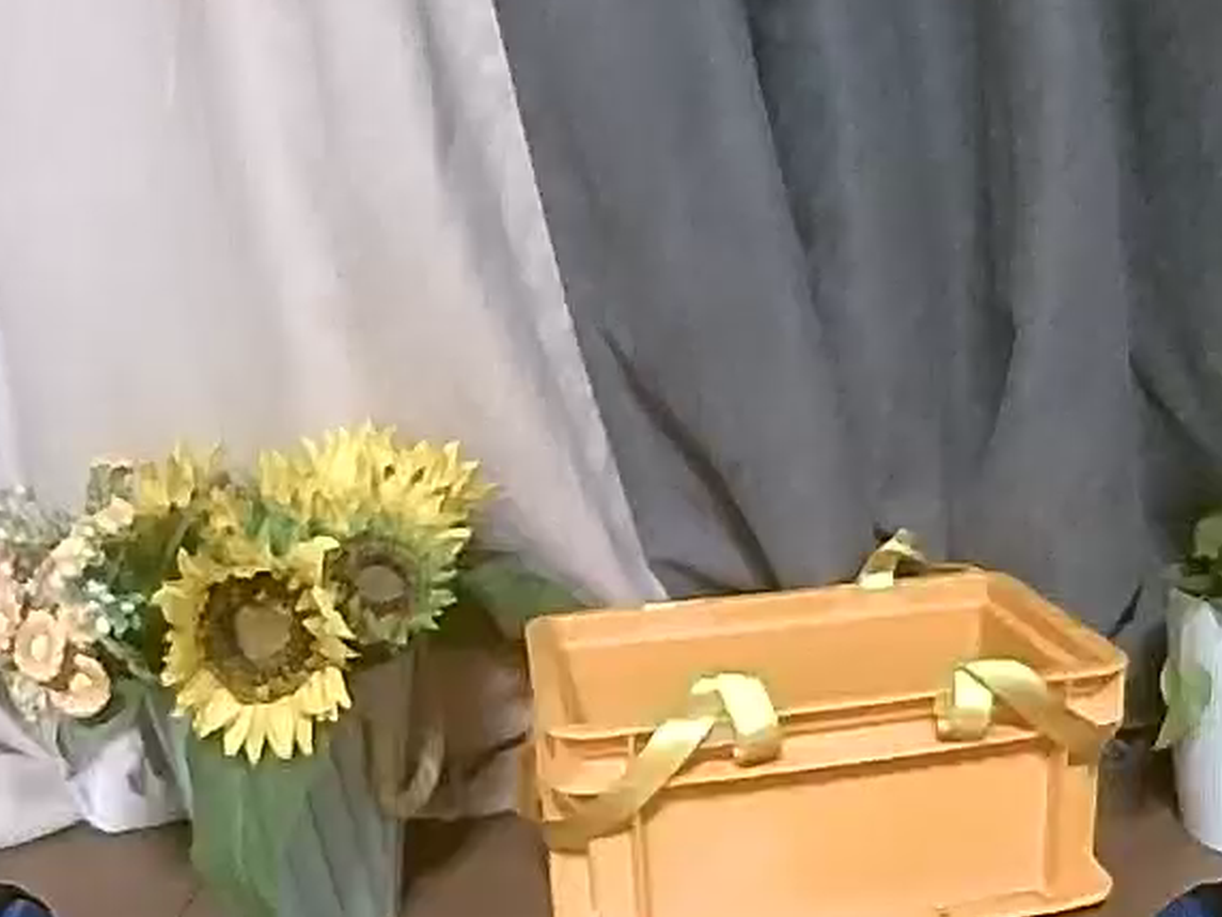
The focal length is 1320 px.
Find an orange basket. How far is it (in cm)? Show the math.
Location: (768, 776)
Edges: (528, 804), (1109, 737)
Apparent size = sqrt((1109 - 528)^2 + (804 - 737)^2) = 585 px
Real size: about 28.6 cm
Distance from the camera = focal length * real size / apparent size = 1320 * 28.6 / 585 = 64.5 cm
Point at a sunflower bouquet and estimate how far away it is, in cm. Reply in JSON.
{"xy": [233, 612], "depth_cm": 56.7}
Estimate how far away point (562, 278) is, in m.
0.816
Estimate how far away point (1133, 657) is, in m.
0.818
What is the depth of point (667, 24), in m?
0.701
